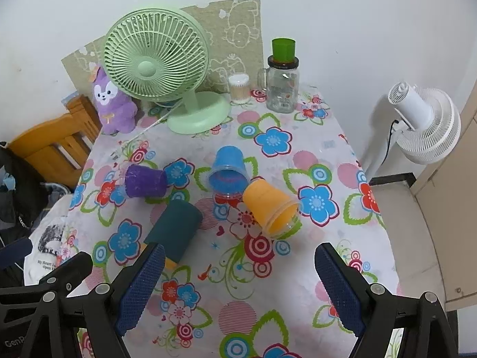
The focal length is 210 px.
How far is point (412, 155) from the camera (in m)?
0.51
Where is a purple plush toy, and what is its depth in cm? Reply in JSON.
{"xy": [116, 111], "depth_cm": 48.5}
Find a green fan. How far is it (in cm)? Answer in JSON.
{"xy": [156, 51], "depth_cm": 27.9}
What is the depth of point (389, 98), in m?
0.50
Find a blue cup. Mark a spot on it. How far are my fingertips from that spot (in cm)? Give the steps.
Where the fingertips would meet: pixel (241, 245), depth ≈ 12.9 cm
Blue cup: pixel (228, 178), depth ≈ 37.7 cm
Forward = object depth − fingertip depth = 37.7 − 12.9 = 24.8 cm
Right of the fingertips ≈ -2.1 cm
Down from the fingertips ≈ -5.3 cm
Distance = √(forward² + right² + down²) = √(24.8² + (-2.1)² + (-5.3)²) = 25.4 cm
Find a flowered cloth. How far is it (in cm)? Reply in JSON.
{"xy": [245, 320], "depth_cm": 27.0}
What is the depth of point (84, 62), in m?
0.41
